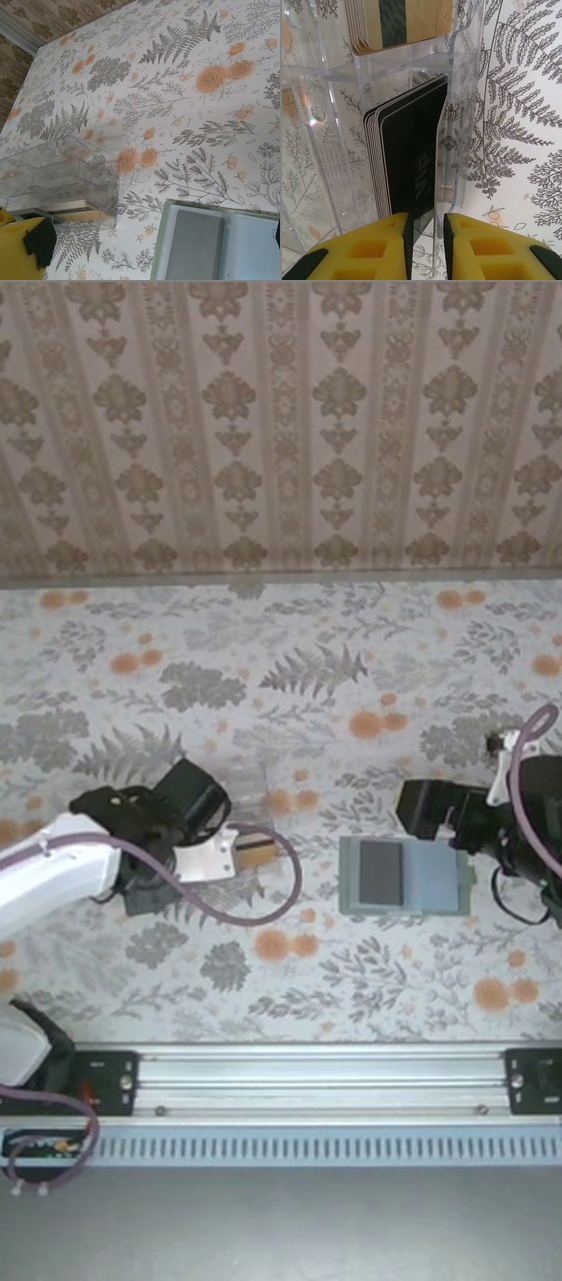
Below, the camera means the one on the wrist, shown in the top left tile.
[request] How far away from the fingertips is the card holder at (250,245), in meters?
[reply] My estimate: 0.156 m.
